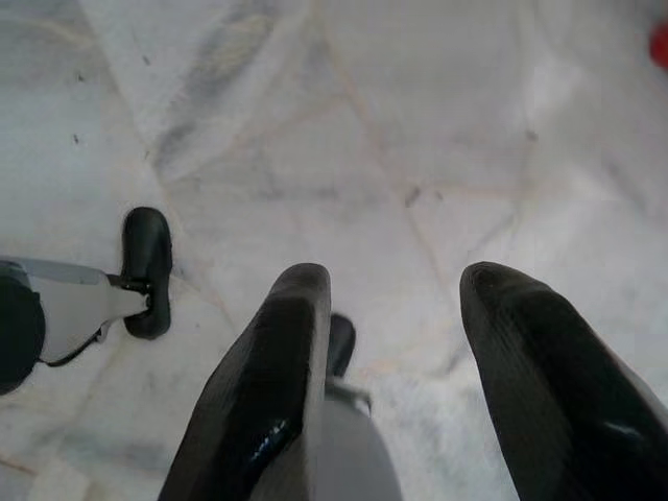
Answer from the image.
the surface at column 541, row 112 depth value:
65.1 cm
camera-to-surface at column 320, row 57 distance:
63.7 cm
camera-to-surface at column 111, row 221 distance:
65.2 cm
